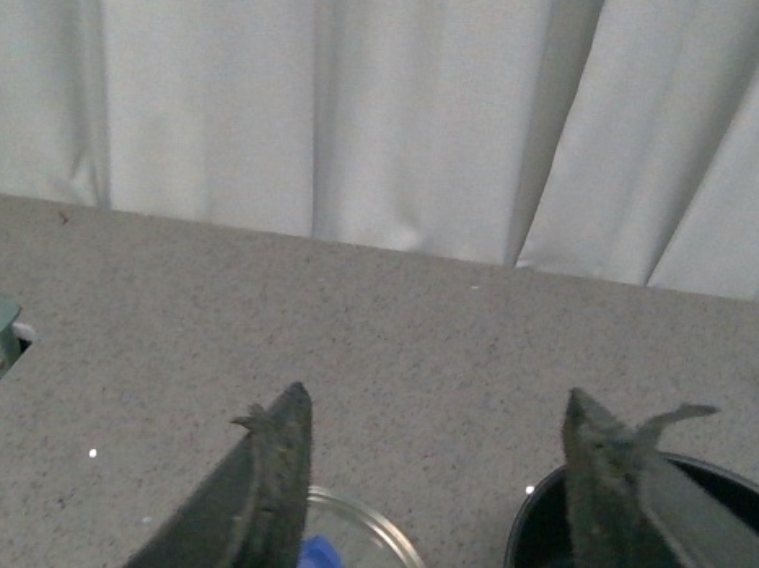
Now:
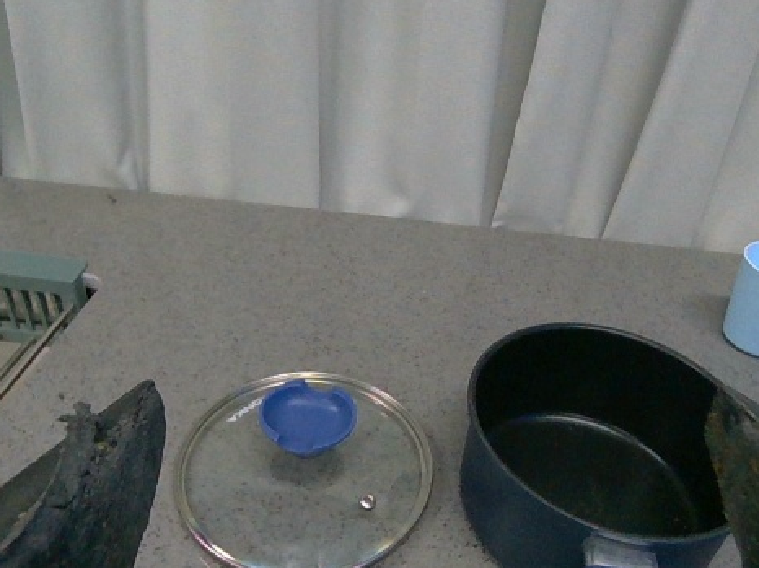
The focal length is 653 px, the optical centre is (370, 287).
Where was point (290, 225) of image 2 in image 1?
[275, 259]
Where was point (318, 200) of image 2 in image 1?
[310, 227]
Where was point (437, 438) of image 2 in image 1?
out of view
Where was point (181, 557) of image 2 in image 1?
out of view
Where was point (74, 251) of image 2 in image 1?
[7, 289]
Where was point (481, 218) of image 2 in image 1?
[505, 256]
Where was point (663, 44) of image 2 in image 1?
[747, 58]
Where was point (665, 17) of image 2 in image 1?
[752, 23]
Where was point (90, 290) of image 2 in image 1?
[23, 342]
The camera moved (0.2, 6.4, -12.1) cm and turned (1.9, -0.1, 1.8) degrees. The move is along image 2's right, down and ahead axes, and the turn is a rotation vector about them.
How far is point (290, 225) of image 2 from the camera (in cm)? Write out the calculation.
In image 1: (275, 259)
Lens distortion: small
Without the rotation = (275, 259) rotated by (-1.9, 0.1, -1.8) degrees = (276, 284)
Parallax in y = 284 - 225 = 59 px
Pixels from centre = 284 - 287 = -3 px
Depth = (focal length * move down - pixels from centre * move ahead) / parallax = (653 * 6.4 - (-3) * (-12.1)) / 59 = (4179.2 - 36.3) / 59 = 4142.9 / 59 = 70.2 cm
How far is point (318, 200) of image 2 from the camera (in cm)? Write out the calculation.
In image 1: (310, 227)
Lens distortion: small
Without the rotation = (310, 227) rotated by (-1.9, 0.1, -1.8) degrees = (310, 251)
Parallax in y = 251 - 200 = 51 px
Pixels from centre = 251 - 287 = -36 px
Depth = (focal length * move down - pixels from centre * move ahead) / parallax = (653 * 6.4 - (-36) * (-12.1)) / 51 = (4179.2 - 435.6) / 51 = 3743.6 / 51 = 73.4 cm
